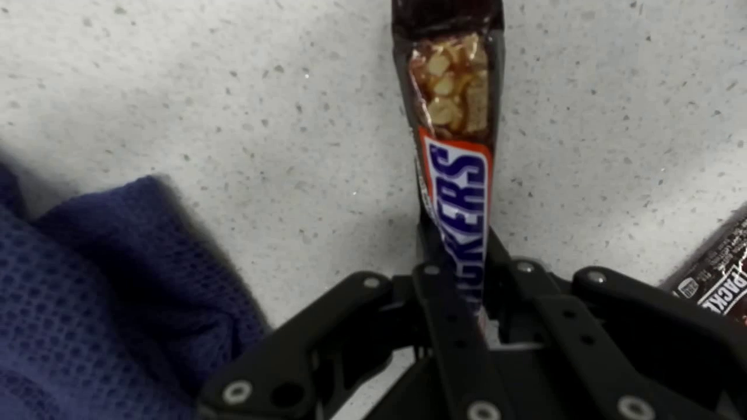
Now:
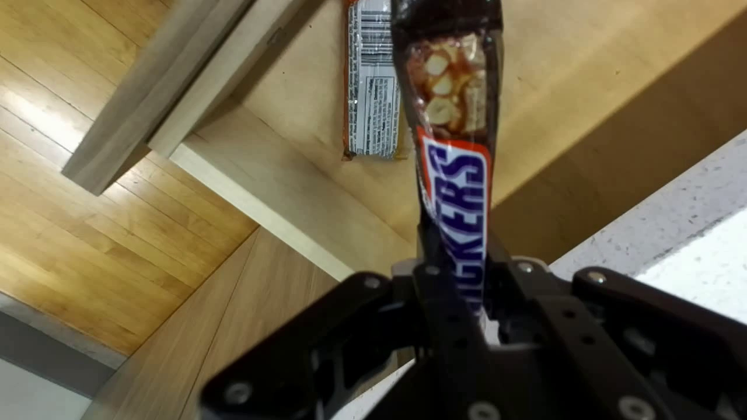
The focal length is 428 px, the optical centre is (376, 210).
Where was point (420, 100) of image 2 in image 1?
moved
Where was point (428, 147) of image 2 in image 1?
moved
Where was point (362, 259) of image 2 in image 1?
out of view
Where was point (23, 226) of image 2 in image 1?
out of view
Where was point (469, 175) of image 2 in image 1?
moved
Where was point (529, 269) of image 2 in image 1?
on the gripper
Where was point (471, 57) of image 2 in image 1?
moved
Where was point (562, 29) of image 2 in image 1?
out of view
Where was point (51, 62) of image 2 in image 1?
out of view
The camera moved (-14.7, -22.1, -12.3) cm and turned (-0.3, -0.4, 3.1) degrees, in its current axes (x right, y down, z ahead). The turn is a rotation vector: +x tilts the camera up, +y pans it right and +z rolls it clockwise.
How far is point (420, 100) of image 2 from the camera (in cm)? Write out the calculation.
Same point in image 1: it moved, so can't triangulate
Depth by eye ≈ 11.9 cm
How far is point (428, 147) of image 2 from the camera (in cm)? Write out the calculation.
Same point in image 1: it moved, so can't triangulate
Depth by eye ≈ 12.5 cm
